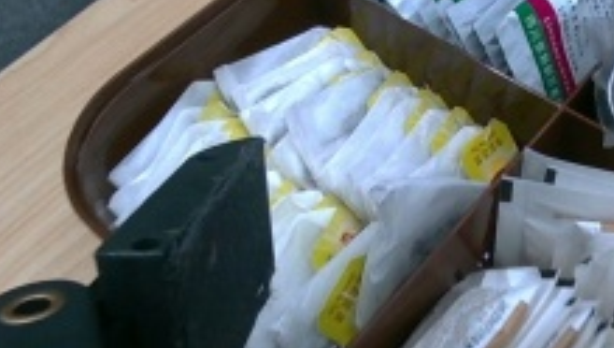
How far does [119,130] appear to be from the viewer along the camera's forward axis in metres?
0.234

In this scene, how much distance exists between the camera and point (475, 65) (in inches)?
8.23

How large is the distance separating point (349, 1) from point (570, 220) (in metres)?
0.126

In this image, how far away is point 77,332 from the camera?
0.070 metres

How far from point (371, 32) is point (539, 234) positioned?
11.0 centimetres

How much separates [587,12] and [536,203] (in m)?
0.077

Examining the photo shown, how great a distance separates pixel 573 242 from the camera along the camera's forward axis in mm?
168

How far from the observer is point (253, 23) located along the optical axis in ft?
0.830

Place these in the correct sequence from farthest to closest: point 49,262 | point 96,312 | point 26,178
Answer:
1. point 26,178
2. point 49,262
3. point 96,312

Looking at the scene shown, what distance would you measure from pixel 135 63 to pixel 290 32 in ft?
0.217

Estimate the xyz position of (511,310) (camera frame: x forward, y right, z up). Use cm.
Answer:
(16.1, 5.7, -3.8)

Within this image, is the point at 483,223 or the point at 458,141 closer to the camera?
the point at 483,223

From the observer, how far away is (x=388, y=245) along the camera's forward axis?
0.578 feet

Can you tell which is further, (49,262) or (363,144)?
(49,262)

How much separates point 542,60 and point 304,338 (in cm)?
12.3

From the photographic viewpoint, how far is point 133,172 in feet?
0.752

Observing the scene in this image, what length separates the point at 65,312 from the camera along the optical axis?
0.074 m

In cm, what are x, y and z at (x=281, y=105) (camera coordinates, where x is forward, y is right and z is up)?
(24.4, -0.9, 2.7)

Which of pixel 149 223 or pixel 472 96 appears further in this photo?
pixel 472 96

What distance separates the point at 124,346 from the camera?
0.078m

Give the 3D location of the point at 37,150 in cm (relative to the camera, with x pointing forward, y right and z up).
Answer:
(30.9, -12.2, 1.1)

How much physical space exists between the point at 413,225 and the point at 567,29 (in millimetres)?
92

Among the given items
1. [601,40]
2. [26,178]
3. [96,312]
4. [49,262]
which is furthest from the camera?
[26,178]
